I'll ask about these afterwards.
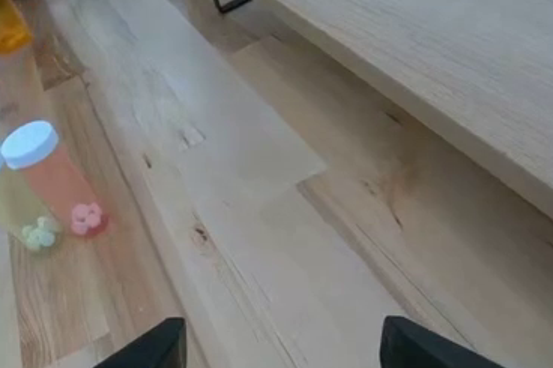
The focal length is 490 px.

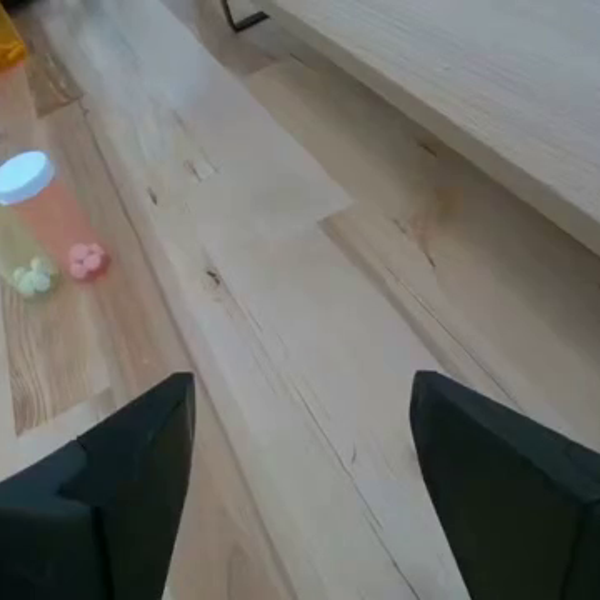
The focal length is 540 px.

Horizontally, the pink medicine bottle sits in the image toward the left.
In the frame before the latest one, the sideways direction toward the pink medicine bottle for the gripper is left.
